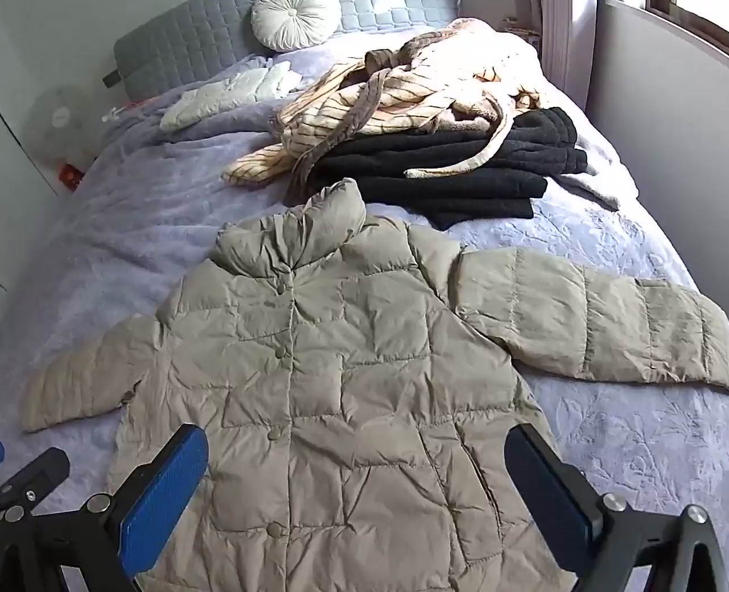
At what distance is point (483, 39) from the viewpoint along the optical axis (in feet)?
1.736

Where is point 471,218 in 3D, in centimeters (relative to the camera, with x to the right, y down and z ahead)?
(17.0, -12.6, 53.4)

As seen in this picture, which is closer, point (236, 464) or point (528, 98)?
point (236, 464)

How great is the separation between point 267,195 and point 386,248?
0.336 metres

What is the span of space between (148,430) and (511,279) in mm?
543

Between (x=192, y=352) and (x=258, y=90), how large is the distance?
0.855 metres

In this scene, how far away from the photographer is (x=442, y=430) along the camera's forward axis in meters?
0.343

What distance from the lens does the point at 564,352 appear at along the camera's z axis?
1.205 feet

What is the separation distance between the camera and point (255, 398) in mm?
399

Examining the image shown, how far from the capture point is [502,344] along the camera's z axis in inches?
15.23

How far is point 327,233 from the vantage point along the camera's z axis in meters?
0.496

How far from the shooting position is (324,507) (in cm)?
30.5

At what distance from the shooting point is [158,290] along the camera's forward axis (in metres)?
0.593

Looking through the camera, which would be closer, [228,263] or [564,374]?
[564,374]

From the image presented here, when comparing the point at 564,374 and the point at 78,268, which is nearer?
the point at 564,374

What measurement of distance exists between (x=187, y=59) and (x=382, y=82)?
130.2cm

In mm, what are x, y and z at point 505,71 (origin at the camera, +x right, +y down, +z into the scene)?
(283, -459, 560)

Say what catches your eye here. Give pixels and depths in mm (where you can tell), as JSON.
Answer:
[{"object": "lavender bedspread", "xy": [650, 441]}, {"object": "beige quilted puffer jacket", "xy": [342, 395], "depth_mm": 384}, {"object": "striped cream robe", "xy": [410, 92], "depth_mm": 527}]
